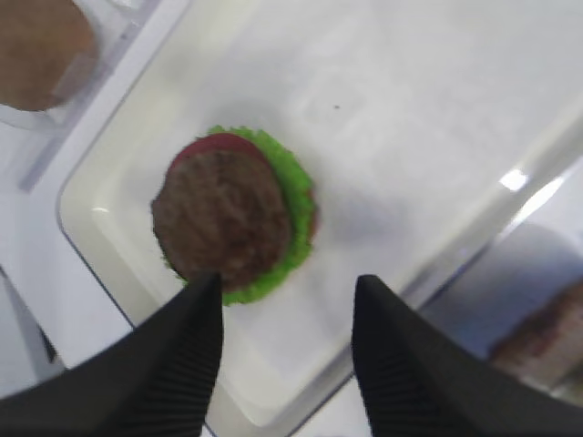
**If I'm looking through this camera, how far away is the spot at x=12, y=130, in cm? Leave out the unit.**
41.7

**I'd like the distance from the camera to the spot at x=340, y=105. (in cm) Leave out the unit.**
28.7

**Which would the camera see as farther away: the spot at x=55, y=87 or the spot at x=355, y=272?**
spot at x=55, y=87

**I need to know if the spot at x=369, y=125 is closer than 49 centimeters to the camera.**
yes

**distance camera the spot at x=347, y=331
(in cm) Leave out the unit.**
27.9

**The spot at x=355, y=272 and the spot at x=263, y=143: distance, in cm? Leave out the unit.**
10.0

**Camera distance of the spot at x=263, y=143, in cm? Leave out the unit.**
28.2

